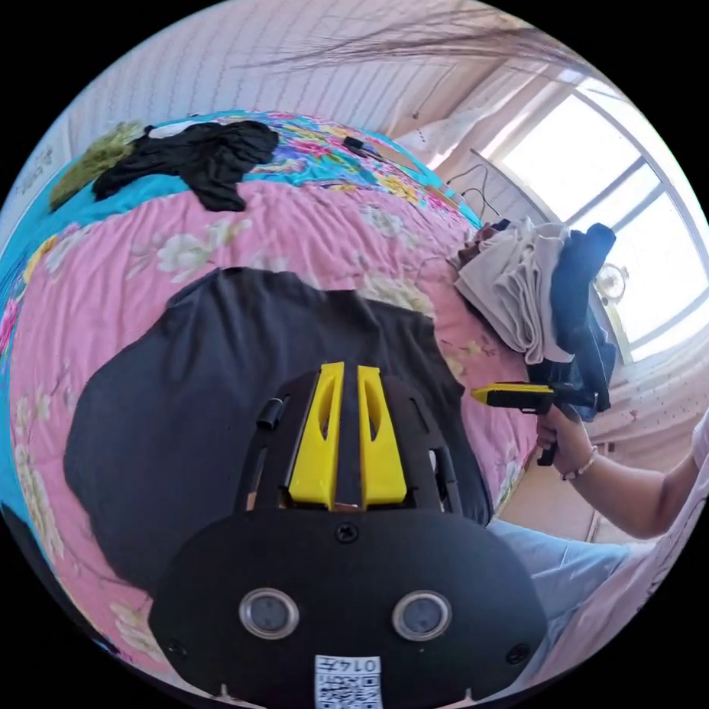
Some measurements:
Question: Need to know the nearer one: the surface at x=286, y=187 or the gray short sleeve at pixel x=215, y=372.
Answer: gray short sleeve at pixel x=215, y=372

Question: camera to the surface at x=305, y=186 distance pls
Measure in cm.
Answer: 42.7

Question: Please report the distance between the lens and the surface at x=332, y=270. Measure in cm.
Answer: 33.2

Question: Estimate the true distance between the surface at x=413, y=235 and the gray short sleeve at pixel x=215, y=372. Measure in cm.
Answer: 50.8

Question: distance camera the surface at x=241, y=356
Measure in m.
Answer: 0.224

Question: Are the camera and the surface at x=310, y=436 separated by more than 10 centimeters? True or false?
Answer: false

